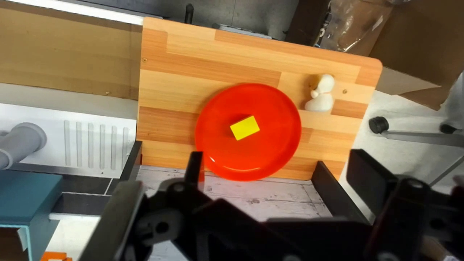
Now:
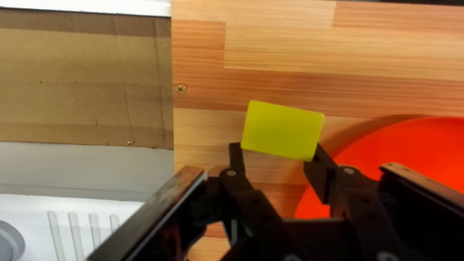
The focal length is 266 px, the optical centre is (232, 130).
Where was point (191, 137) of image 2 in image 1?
[148, 84]
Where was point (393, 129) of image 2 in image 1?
[241, 88]
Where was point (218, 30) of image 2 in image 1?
[164, 35]
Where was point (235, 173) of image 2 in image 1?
on the gripper
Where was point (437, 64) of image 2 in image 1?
[258, 61]
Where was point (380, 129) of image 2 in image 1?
[236, 88]
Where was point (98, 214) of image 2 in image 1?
[93, 123]
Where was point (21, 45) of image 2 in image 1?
[46, 26]
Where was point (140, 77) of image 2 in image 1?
[118, 53]
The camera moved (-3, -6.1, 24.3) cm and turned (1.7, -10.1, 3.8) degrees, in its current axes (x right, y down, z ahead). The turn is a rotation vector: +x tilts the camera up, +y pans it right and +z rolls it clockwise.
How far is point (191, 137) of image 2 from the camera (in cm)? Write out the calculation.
In image 1: (148, 84)
Lens distortion: small
With the camera's turn undone = (148, 84) rotated by (-1.7, 10.1, -3.8) degrees = (195, 98)
Parallax in y = 98 - 137 = -39 px
Pixels from centre = 98 - 130 = -32 px
Depth = (focal length * move down - pixels from centre * move ahead) / parallax = (266 * (-6.1) - (-32) * 24.3) / (-39) = (-1622.6 - (-777.6)) / (-39) = -845 / (-39) = 21.7 cm
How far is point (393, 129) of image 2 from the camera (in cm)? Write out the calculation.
In image 1: (241, 88)
Lens distortion: small
With the camera's turn undone = (241, 88) rotated by (-1.7, 10.1, -3.8) degrees = (286, 93)
Parallax in x = 286 - 393 = -107 px
Pixels from centre = 286 - 232 = 54 px
Depth = (focal length * move right - pixels from centre * move ahead) / parallax = (266 * (-3) - 54 * 24.3) / (-107) = (-798 - 1312.2) / (-107) = -2110.2 / (-107) = 19.7 cm
